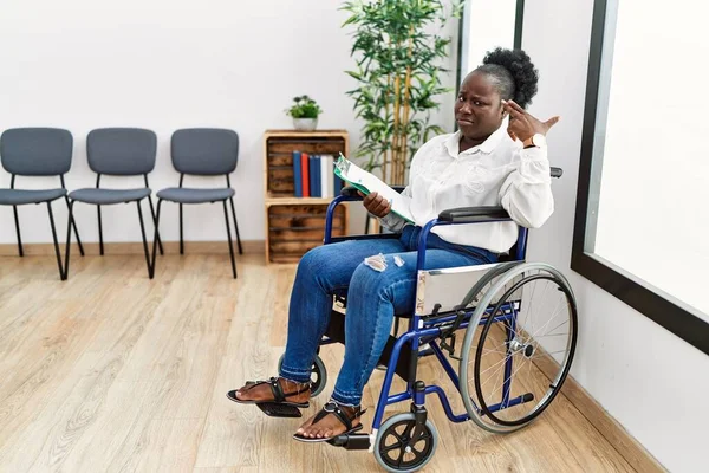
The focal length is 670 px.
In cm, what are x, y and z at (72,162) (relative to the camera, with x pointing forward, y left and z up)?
(399, 167, 44)

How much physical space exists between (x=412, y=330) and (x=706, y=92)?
36.5 inches

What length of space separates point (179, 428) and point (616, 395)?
133cm

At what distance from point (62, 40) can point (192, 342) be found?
2125 mm

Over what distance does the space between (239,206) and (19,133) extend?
1.30m

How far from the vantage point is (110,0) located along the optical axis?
3.80m

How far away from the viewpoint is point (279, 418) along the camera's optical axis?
215cm

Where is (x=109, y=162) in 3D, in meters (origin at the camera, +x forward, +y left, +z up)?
(3.84, 1.40, 0.42)

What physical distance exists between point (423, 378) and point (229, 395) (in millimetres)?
766

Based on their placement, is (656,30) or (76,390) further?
(76,390)

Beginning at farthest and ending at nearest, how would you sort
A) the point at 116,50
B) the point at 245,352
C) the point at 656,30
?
the point at 116,50 > the point at 245,352 > the point at 656,30

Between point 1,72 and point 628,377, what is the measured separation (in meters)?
3.64

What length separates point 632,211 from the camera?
1.94 metres

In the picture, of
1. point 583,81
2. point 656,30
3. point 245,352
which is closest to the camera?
point 656,30

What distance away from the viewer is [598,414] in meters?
2.08

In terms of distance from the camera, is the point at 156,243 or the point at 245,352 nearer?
the point at 245,352

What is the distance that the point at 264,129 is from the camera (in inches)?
159

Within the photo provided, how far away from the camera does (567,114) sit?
2.31 metres

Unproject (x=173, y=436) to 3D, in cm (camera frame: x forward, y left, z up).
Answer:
(204, 55, -61)

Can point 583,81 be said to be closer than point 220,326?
Yes

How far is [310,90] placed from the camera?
13.1 ft

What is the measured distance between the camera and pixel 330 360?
2.60 metres

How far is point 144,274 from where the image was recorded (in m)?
3.68
